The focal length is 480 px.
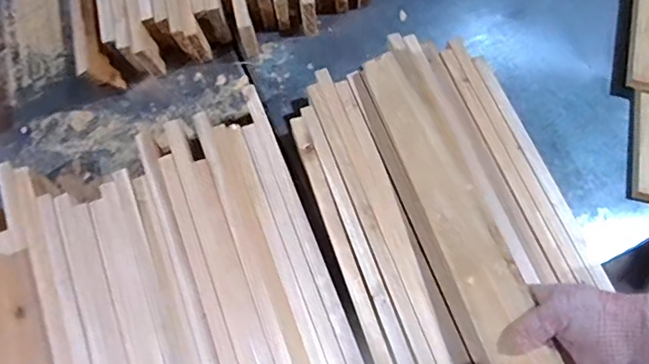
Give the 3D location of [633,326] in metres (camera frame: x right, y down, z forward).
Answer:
(0.288, 0.134, 0.416)

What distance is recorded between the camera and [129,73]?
791 millimetres

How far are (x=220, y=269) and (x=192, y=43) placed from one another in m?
0.35

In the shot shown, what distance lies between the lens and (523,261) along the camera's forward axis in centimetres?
56.9

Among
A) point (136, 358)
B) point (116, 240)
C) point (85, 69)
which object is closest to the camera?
point (136, 358)

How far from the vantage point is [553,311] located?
17.78 inches

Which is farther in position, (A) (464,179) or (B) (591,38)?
(B) (591,38)

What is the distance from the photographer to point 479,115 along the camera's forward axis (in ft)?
2.15

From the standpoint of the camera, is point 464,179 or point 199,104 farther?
point 199,104

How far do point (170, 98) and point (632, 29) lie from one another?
750 mm

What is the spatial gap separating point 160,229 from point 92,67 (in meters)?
0.28

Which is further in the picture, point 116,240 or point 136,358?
point 116,240

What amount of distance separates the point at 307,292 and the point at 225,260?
11.0 cm

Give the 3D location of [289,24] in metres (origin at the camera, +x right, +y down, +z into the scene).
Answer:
(-0.054, -0.251, 0.805)

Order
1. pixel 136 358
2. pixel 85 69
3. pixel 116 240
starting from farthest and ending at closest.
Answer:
1. pixel 85 69
2. pixel 116 240
3. pixel 136 358

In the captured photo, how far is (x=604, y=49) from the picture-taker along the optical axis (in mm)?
775

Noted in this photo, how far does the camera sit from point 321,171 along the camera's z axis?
0.64 metres

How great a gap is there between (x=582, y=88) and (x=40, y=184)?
817 millimetres

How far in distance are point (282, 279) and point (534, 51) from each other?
563 millimetres

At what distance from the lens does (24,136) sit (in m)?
0.77

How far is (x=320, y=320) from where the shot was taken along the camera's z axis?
56.4cm

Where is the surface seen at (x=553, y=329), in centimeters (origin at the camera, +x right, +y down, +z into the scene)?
(22.5, 14.5, 44.6)

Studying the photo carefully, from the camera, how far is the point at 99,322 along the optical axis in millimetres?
584
